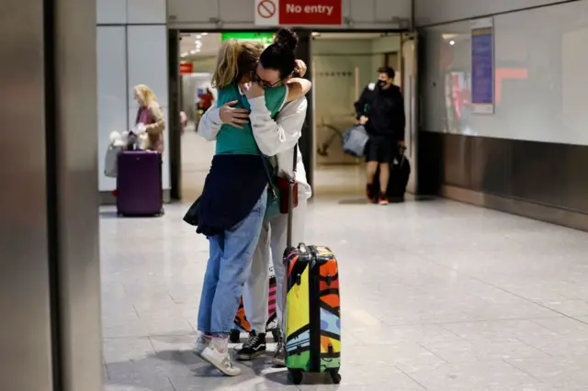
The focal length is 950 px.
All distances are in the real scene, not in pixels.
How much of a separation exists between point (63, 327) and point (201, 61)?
43573 mm

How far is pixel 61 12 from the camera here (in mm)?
1419

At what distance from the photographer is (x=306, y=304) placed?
14.8 feet

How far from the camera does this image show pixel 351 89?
2158 cm

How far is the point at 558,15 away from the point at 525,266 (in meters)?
3.80

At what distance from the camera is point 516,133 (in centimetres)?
1173

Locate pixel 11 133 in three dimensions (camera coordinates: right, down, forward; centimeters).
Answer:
(-38, -8, 129)

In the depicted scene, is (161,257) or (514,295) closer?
(514,295)

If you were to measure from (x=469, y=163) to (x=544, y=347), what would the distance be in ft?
26.9

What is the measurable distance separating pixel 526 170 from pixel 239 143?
7465 mm

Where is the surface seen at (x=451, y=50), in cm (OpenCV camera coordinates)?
(229, -210, 1379)

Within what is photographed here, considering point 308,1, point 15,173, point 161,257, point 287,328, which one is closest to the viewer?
point 15,173

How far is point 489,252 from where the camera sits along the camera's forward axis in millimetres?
8781

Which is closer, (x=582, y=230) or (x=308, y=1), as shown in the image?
(x=582, y=230)

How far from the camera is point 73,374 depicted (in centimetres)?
148

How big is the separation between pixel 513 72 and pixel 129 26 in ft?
17.7

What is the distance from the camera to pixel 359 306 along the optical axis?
6.46m

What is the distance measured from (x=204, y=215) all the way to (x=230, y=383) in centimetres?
82

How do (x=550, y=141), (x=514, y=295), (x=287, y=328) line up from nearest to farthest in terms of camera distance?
1. (x=287, y=328)
2. (x=514, y=295)
3. (x=550, y=141)

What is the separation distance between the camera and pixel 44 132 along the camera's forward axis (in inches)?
54.5

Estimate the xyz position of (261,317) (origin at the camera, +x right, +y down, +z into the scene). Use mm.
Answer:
(-173, 646, 5039)

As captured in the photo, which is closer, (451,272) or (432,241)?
(451,272)

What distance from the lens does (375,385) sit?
452 cm
